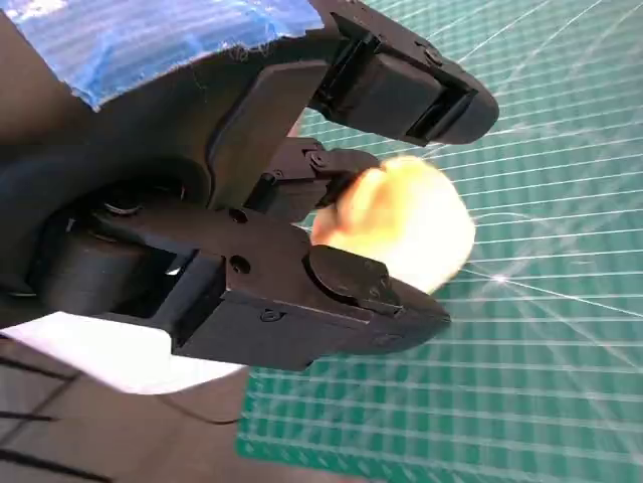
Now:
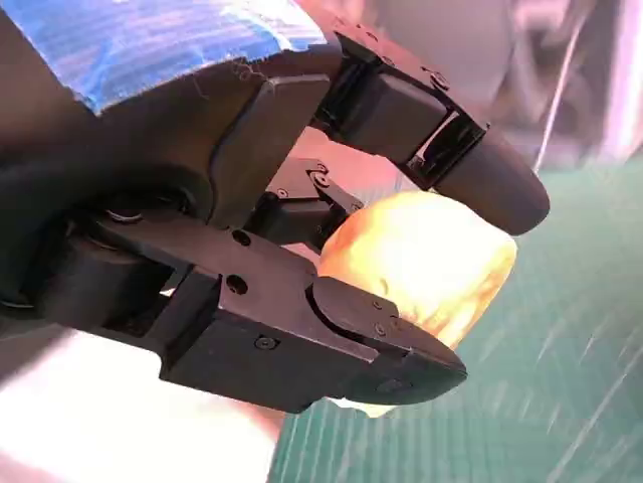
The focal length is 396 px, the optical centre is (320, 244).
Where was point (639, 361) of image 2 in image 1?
out of view
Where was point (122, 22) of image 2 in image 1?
moved
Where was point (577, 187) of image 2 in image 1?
out of view
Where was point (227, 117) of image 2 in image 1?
on the gripper
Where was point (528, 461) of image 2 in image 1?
[564, 170]
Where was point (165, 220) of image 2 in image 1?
on the gripper
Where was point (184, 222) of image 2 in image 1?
on the gripper
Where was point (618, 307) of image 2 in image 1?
out of view
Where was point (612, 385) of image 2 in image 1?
out of view
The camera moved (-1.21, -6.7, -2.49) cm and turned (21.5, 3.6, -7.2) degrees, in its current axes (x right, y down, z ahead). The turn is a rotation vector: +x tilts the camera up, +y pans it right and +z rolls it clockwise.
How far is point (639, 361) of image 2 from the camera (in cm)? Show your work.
Match in image 1: out of view, so can't triangulate
Estimated depth ≈ 22.8 cm
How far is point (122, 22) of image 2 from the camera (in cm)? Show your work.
Match in image 1: it moved, so can't triangulate
Estimated depth ≈ 5.2 cm
